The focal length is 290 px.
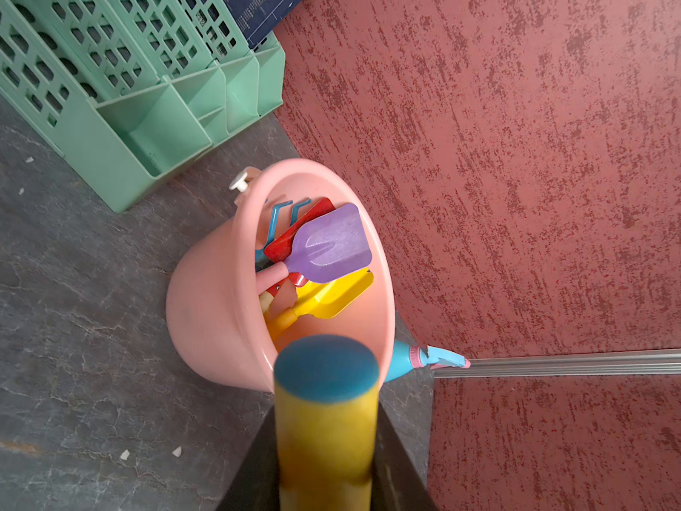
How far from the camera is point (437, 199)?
0.577 m

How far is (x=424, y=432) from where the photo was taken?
0.736 m

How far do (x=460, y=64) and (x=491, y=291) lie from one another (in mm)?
451

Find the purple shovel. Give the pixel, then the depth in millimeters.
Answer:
[331,248], 327 millimeters

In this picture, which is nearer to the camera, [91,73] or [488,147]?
[91,73]

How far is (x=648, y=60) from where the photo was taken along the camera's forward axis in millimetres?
382

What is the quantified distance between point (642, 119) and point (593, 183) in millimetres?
96

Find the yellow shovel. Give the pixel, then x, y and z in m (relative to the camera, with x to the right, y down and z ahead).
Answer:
(335, 295), at (-0.007, 0.046, 0.349)

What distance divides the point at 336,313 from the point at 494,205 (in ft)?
1.290

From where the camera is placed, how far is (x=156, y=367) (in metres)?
0.284

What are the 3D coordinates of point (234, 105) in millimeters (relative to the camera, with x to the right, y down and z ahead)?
(-159, -210, 420)

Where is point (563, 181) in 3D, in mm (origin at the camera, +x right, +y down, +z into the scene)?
(367, -115, 495)

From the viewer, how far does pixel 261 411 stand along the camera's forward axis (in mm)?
373

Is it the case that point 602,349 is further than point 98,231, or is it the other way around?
point 602,349

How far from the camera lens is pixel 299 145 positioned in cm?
59.0

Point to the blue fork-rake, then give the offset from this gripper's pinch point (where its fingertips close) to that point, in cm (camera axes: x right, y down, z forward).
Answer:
(272,230), offset (-6.8, -7.5, 20.9)

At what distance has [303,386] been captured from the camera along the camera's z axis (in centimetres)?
6.2

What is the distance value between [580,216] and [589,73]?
0.220 m

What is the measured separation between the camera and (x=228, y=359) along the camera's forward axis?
22.5 centimetres

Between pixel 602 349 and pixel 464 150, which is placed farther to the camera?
pixel 602 349
